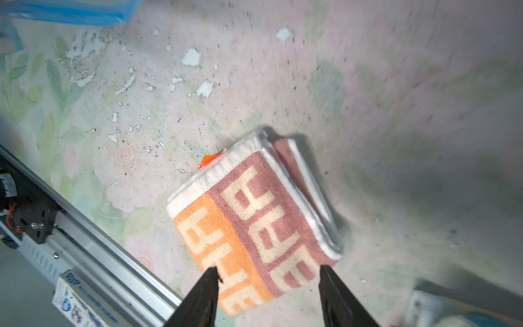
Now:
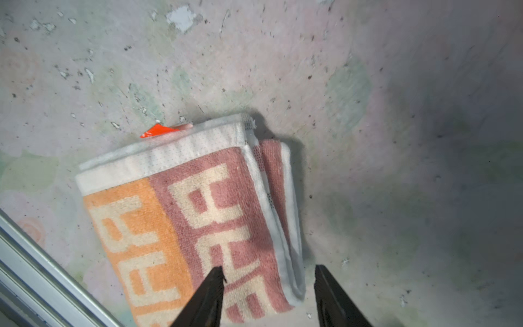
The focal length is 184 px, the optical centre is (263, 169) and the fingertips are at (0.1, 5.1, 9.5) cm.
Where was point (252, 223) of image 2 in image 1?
[283, 202]
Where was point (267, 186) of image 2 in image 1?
[286, 172]
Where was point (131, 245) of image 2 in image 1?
[207, 244]
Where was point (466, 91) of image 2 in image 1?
[422, 43]
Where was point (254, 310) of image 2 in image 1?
[305, 273]
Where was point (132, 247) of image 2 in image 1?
[207, 245]
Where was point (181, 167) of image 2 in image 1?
[225, 178]
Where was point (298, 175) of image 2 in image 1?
[310, 159]
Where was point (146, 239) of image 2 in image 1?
[215, 236]
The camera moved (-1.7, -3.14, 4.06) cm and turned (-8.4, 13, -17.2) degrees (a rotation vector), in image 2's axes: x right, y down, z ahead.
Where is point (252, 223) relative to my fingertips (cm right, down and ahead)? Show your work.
Same point in image 1: (283, 202)
Lens distortion: small
With the camera's turn undone = (283, 202) rotated by (8.4, -13, 17.2) degrees = (235, 173)
Disparity in y = 173 - 223 = -50 px
Pixels from centre = 173 - 169 = 4 px
Depth = (focal length * move down - pixels from centre * move ahead) / disparity = (184 * (-3.14) - 4 * 4.06) / (-50) = (-577.76 - 16.24) / (-50) = -594 / (-50) = 11.9 cm
Right of the camera ≈ -0.7 cm
Down from the camera ≈ 3.2 cm
Offset = (right, down, depth) - fingertips = (-0.7, 3.2, 11.9) - (0.1, 5.1, 9.5) = (-0.8, -1.9, 2.4) cm
Between the fingers? no
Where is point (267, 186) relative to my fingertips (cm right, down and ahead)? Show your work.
Same point in image 1: (286, 172)
Lens distortion: small
With the camera's turn undone = (286, 172) rotated by (8.4, -13, 17.2) degrees = (247, 146)
Disparity in y = 146 - 186 = -40 px
Pixels from centre = 146 - 169 = -23 px
Depth = (focal length * move down - pixels from centre * move ahead) / disparity = (184 * (-3.14) - (-23) * 4.06) / (-40) = (-577.76 - (-93.38)) / (-40) = -484.38 / (-40) = 12.1 cm
Right of the camera = (x - centre x) * depth / focal length = (267 - 263) * 12.1 / 184 = 0.3 cm
Down from the camera = (y - centre y) * depth / focal length = (186 - 169) * 12.1 / 184 = 1.1 cm
Offset = (right, down, depth) - fingertips = (0.3, 1.1, 12.1) - (0.1, 5.1, 9.5) = (0.2, -4.0, 2.6) cm
Between the fingers? no
